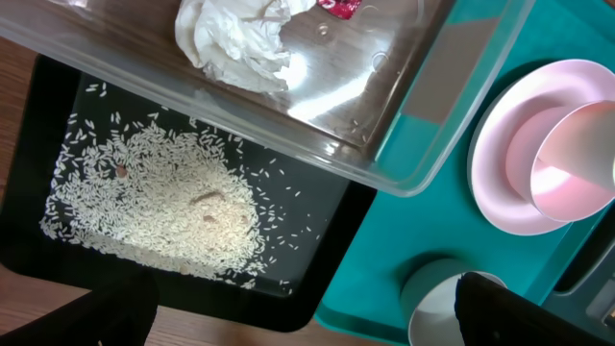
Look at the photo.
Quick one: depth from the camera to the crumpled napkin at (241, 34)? Estimated at 20.8 centimetres.
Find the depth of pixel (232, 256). Roughly 31.3 centimetres.
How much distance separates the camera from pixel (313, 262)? Around 33.0 centimetres.
